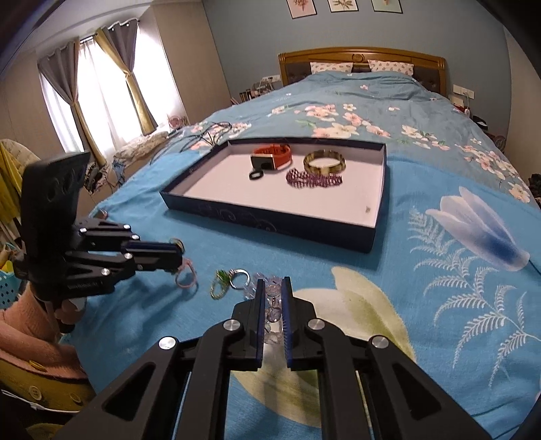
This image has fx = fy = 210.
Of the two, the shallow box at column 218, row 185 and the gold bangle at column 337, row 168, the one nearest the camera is the gold bangle.
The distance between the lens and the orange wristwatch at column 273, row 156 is 290 mm.
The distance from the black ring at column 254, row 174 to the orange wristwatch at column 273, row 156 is 40 mm.
